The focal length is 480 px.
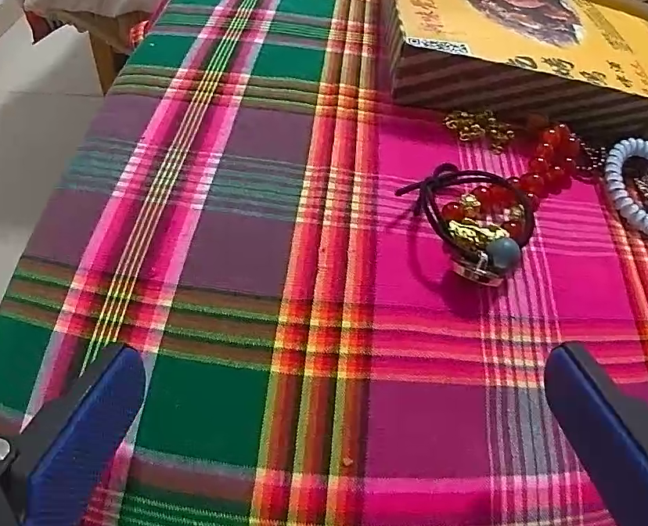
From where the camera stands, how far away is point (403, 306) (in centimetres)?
16.5

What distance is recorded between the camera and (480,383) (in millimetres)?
150

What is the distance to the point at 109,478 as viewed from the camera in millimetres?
122

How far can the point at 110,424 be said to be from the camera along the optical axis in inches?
3.75

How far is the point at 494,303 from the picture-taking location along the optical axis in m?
0.168

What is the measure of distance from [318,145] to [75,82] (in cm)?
105.6

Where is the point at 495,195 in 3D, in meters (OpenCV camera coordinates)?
(0.071, -0.027, 0.190)

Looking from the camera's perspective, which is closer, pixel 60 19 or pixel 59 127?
pixel 60 19

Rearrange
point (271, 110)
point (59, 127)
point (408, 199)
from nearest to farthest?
point (408, 199) < point (271, 110) < point (59, 127)

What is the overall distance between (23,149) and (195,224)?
930 mm

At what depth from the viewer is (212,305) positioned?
0.523ft

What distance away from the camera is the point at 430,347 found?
6.17 inches

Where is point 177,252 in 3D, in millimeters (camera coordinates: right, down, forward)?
(-53, -3, 170)

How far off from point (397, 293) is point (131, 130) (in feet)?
0.455

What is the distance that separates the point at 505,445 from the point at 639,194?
157 mm

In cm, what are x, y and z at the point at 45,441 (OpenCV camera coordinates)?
(-5.1, 3.4, 7.4)

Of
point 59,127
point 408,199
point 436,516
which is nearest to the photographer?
point 436,516

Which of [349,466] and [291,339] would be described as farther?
[291,339]

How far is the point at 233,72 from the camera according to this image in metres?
0.234

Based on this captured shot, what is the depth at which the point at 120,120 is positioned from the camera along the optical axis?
0.206 metres

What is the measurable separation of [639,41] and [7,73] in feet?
4.427

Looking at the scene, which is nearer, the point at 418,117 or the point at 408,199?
the point at 408,199

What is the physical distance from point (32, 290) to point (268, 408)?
0.313 ft
